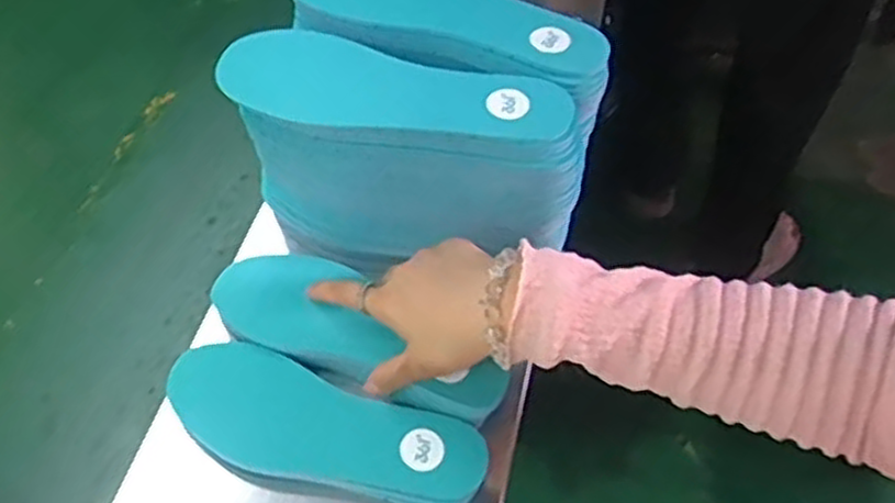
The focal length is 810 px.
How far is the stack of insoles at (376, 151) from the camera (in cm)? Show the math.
Endpoints: (215, 85), (581, 165)
True size: about 27.3 cm
Size in pixels = sqrt((581 - 215)^2 + (165 - 85)^2) = 375 px
Distance = focal length * true size / size in pixels = 810 * 27.3 / 375 = 59.0 cm
